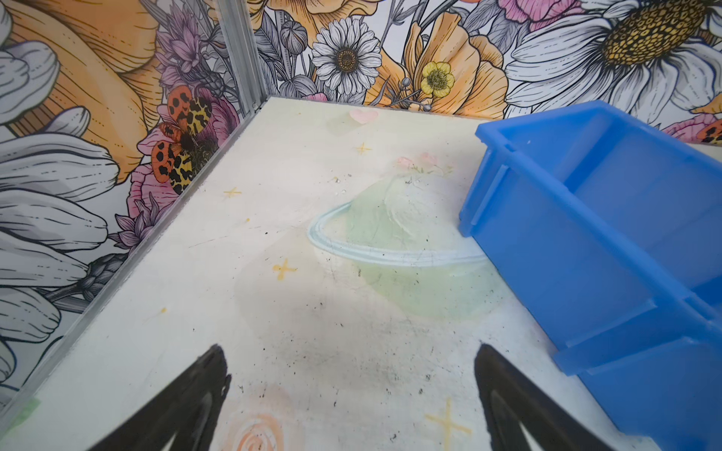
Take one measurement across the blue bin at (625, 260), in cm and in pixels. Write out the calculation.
Physical span ≈ 24.7 cm
Edges: (590, 102), (590, 391)
Span in pixels = 391 - 102 = 289 px
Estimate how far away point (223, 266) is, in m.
0.265
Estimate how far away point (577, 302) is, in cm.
18.3
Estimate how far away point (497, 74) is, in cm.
43.6
